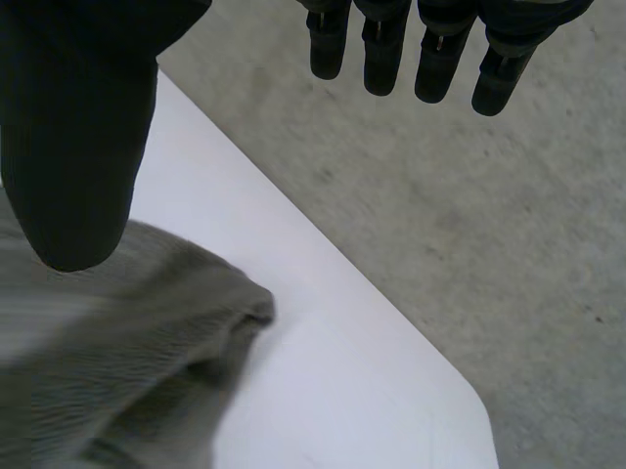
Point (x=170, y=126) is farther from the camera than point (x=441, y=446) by 0.101 m.
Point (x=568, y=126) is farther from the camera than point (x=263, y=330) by 0.155 m.
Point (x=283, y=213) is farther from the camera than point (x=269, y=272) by 0.152 m.
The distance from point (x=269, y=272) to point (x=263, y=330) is 0.092 m.
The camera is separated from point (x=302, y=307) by 0.430 m.
